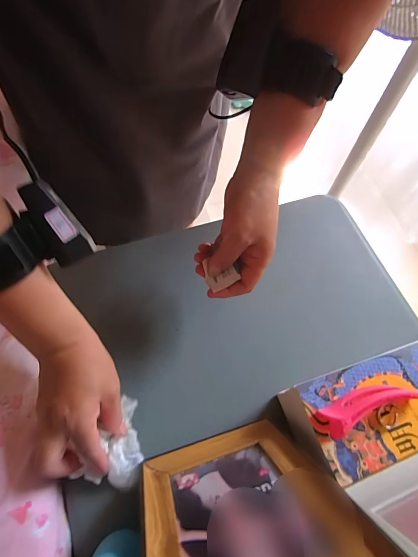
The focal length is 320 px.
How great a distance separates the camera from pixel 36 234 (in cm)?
25.1

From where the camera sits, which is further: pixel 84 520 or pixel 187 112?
pixel 187 112

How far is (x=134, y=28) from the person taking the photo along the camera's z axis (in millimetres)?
390

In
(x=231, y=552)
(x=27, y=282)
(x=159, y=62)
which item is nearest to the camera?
(x=231, y=552)

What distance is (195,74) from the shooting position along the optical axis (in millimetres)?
484

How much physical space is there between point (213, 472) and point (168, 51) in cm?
50.6

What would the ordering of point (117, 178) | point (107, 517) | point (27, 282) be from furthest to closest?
point (117, 178), point (107, 517), point (27, 282)

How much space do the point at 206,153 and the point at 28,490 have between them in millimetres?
585

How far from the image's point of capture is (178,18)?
40.3 cm

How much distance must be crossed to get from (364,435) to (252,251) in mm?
206

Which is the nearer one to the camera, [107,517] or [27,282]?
[27,282]

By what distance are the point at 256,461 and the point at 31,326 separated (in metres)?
0.238

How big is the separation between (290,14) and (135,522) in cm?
46.9

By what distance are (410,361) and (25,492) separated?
0.401 m

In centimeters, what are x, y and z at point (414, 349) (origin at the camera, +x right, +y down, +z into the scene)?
(21.9, 7.7, 35.4)

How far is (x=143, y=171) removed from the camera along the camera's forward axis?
58.7 cm

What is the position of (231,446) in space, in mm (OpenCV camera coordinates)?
(22, 176, 331)

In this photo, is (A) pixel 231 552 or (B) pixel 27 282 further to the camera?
(B) pixel 27 282

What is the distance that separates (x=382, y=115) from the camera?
0.646 m

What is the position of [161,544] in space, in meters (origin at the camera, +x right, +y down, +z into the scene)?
(-0.035, 0.193, 0.224)

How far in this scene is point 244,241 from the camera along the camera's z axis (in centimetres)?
30.7

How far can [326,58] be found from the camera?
0.272 metres

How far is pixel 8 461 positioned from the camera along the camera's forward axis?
0.291 m
